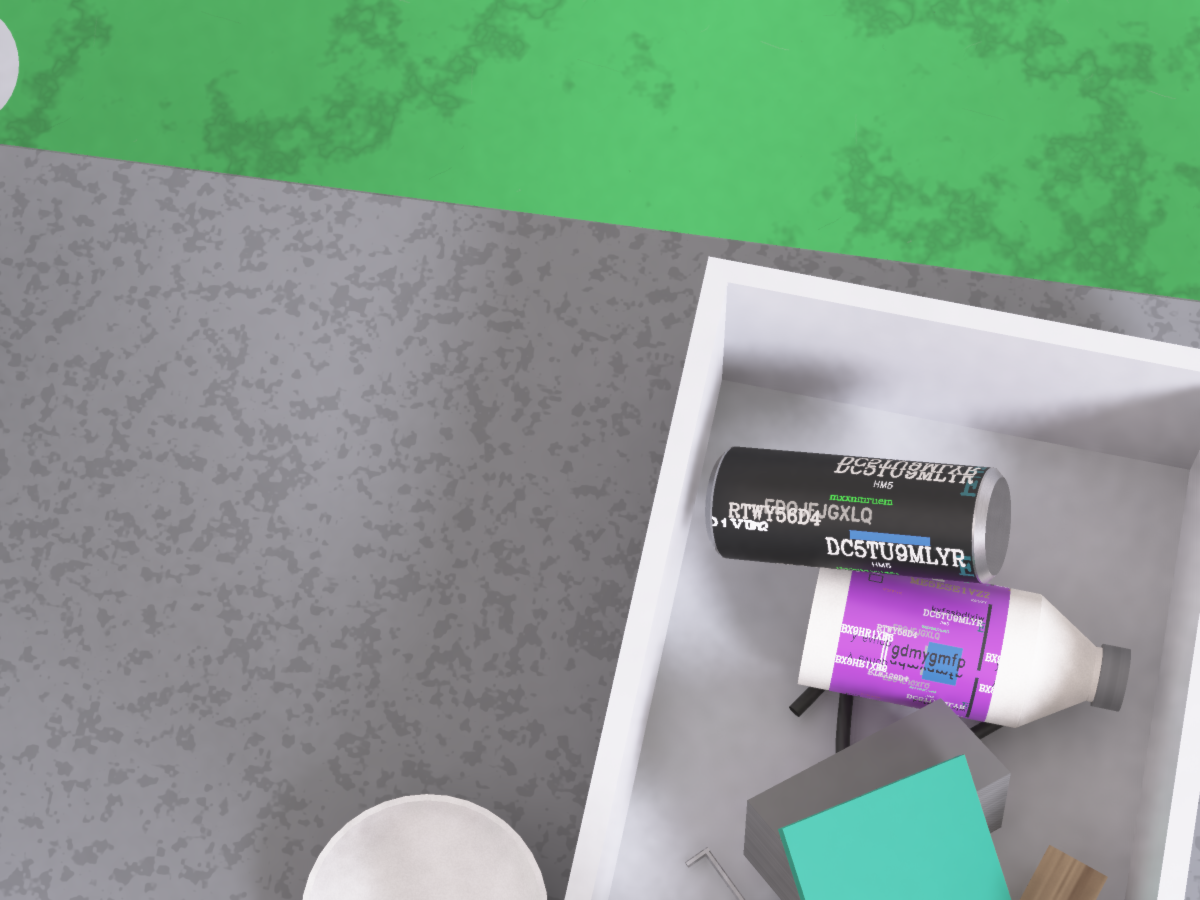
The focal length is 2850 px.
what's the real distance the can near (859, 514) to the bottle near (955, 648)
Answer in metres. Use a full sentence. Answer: The can near (859, 514) and the bottle near (955, 648) sit about 0.08 m from each other.
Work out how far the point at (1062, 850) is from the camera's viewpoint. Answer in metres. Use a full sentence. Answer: The depth of the point at (1062, 850) is 1.35 m.
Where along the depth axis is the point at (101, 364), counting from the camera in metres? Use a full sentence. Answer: Seen from the camera, the point at (101, 364) lies at a depth of 1.46 m.
